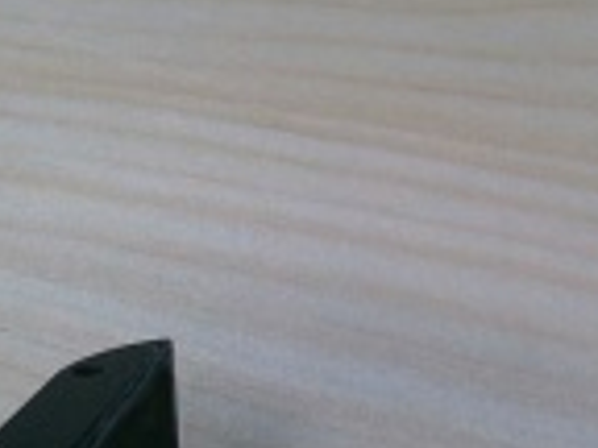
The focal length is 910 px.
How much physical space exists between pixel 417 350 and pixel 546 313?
1.8 centimetres

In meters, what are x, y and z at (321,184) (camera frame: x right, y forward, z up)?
(0.004, 0.132, 0.005)

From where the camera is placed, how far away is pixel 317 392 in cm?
11.2

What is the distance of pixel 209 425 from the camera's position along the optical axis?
0.11 m

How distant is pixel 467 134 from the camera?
0.14 meters

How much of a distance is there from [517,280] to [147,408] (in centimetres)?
5.8

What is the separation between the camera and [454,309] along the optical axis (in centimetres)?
11.7

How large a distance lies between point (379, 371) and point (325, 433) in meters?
0.01

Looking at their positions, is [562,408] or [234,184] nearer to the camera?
[562,408]

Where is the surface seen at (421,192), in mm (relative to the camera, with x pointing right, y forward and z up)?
(18, 129, 4)

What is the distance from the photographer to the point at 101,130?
14.2cm

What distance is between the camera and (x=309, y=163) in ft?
0.44

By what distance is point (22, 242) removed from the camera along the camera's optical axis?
0.13m

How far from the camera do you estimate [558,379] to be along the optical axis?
0.359ft

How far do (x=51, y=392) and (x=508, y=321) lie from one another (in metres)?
0.06

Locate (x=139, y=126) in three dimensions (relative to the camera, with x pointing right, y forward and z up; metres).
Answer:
(-0.023, 0.141, 0.014)

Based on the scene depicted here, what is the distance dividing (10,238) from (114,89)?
0.098 feet

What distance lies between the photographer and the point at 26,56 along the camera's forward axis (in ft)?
0.50

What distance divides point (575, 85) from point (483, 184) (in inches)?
0.98
